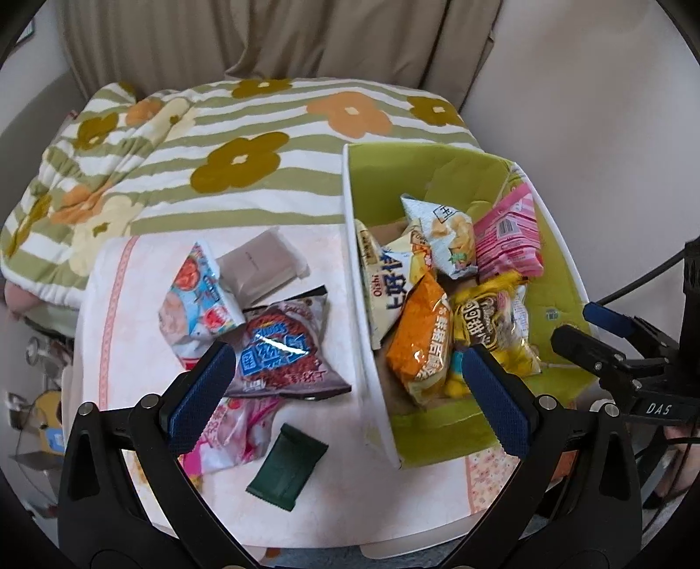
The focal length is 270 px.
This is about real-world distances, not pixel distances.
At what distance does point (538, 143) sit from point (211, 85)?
4.609 ft

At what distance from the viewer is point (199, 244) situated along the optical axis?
0.26 meters

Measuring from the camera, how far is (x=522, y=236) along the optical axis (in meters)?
0.27

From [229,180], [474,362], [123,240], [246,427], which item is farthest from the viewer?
[229,180]

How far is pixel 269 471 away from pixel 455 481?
0.21m

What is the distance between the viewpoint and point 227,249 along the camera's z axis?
33.9cm

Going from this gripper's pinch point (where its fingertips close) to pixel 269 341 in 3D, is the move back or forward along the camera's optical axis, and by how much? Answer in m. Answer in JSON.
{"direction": "forward", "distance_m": 0.082}

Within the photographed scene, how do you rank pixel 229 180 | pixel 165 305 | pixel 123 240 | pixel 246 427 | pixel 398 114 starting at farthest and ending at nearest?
1. pixel 398 114
2. pixel 229 180
3. pixel 123 240
4. pixel 165 305
5. pixel 246 427

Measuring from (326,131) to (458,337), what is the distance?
0.67 m

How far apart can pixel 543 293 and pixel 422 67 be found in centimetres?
132.3

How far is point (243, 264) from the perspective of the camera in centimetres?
29.1

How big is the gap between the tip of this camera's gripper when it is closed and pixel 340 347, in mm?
175

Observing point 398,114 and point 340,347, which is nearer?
point 340,347

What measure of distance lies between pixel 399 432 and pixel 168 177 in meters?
0.82

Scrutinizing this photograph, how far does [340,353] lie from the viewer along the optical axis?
0.961ft

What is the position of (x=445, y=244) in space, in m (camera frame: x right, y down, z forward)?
(0.111, -0.028, 0.299)

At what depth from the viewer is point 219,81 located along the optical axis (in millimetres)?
1006

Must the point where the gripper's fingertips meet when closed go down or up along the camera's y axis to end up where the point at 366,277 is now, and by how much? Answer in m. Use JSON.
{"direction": "up", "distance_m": 0.027}

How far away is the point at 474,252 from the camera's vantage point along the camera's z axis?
1.018 feet

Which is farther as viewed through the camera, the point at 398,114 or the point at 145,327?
the point at 398,114

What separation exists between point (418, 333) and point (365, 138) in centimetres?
69.4

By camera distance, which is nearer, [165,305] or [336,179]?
[165,305]

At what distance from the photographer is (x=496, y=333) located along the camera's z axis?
23.0 cm

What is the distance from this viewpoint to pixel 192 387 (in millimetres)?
71

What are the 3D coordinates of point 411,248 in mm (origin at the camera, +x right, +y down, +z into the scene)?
(58, -19, 251)

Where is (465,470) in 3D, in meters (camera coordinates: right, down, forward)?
(0.138, 0.240, 0.231)

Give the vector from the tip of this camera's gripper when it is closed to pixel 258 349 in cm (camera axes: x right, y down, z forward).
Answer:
(-7.7, 3.4, 7.9)
